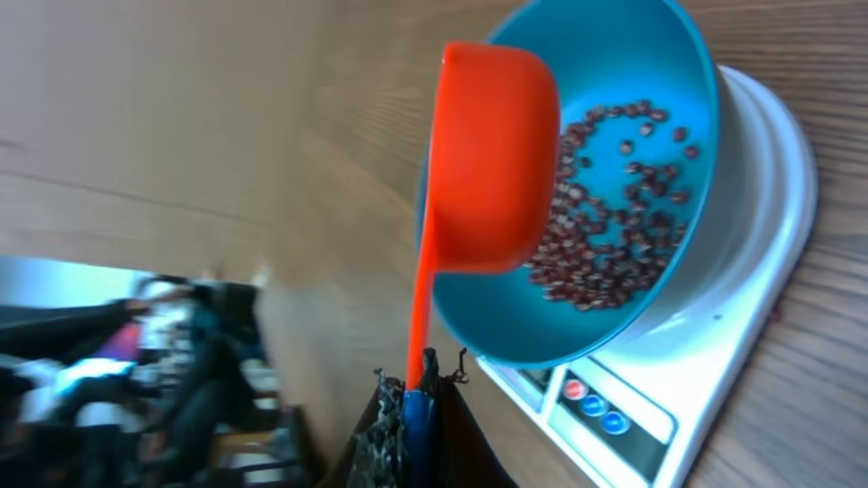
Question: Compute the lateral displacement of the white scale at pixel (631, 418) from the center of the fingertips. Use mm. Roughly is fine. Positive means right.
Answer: 100

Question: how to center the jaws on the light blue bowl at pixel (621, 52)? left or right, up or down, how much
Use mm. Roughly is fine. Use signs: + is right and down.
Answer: 91, -67

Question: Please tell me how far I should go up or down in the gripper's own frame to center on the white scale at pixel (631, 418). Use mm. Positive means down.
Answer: 100

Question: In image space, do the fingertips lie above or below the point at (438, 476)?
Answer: above

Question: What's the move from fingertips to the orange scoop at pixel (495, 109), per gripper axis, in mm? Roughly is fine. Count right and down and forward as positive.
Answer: 15, -57, 31

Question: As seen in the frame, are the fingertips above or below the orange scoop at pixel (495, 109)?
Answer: below

